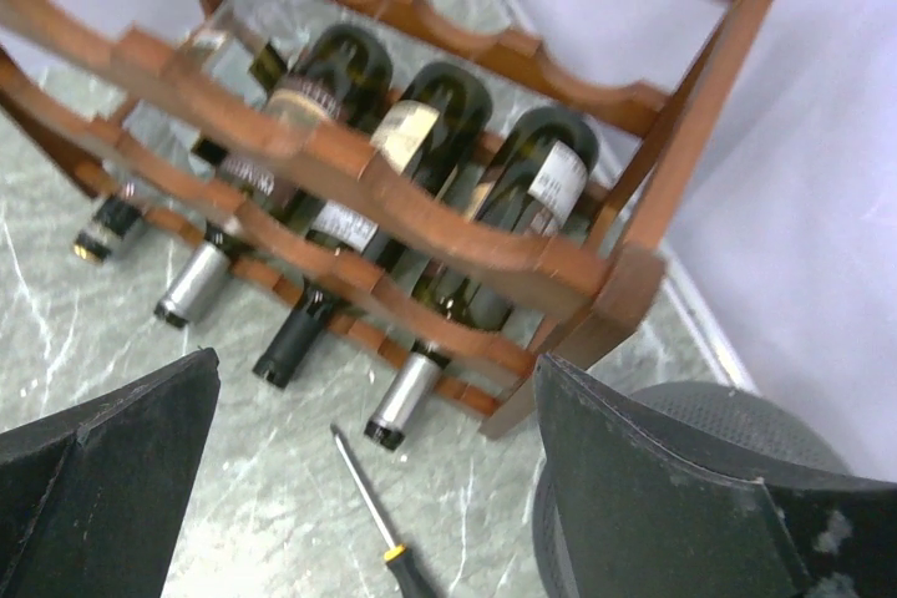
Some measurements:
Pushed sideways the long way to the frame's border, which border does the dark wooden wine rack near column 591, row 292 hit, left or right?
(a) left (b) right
a
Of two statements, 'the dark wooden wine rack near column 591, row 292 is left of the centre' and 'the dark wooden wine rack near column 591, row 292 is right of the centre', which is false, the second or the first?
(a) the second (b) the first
b
